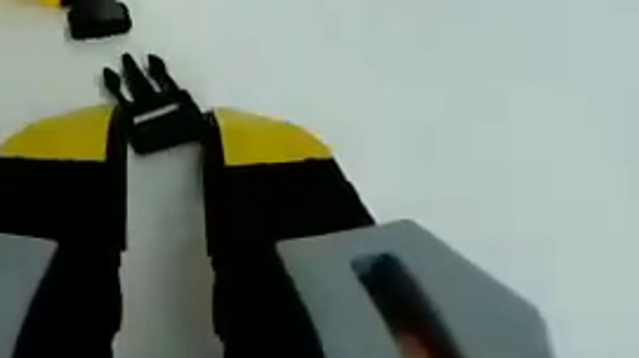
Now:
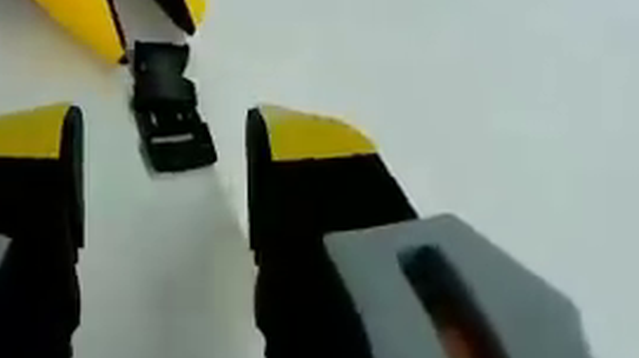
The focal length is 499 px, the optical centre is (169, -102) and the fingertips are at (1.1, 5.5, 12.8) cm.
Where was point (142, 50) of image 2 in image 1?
out of view
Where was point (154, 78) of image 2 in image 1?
[87, 7]
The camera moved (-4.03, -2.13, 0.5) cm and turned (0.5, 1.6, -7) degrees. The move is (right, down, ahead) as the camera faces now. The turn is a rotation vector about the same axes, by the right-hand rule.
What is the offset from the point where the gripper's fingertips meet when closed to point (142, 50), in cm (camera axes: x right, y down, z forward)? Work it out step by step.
Match in image 1: out of view, so can't triangulate
Depth ≈ 16.4 cm
Right of the camera ≈ -0.9 cm
Down from the camera ≈ 5.2 cm
From the fingertips = (right, down, depth) - fingertips = (-0.9, 5.2, 16.4) - (1.1, 5.5, 12.8) = (-2.0, -0.3, 3.6) cm
Would closing now pinch that exact spot? no
